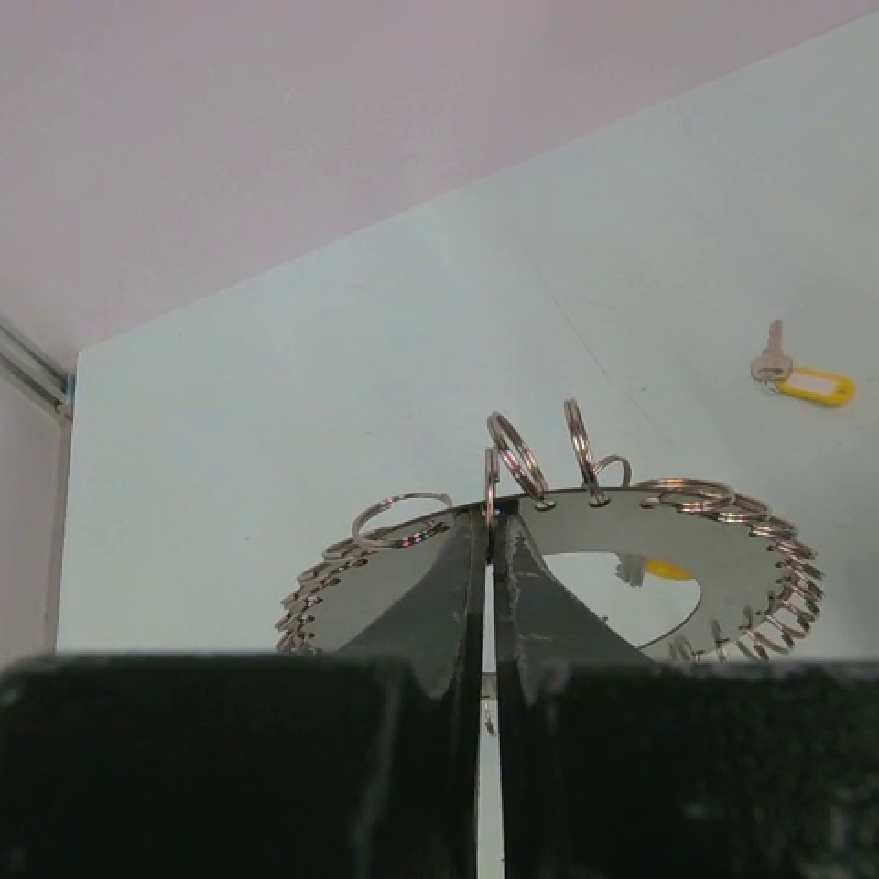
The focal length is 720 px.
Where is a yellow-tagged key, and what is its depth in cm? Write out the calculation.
Location: (828, 389)
Edges: (786, 378), (853, 395)
Apparent span = sqrt((853 - 786)**2 + (395 - 378)**2) = 69 px
True span ~ 4.2 cm
Distance = focal length * true span / apparent span = 720 * 4.2 / 69 = 43.8 cm
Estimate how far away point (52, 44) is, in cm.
49.8
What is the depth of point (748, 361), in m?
0.49
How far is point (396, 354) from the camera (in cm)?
57.8
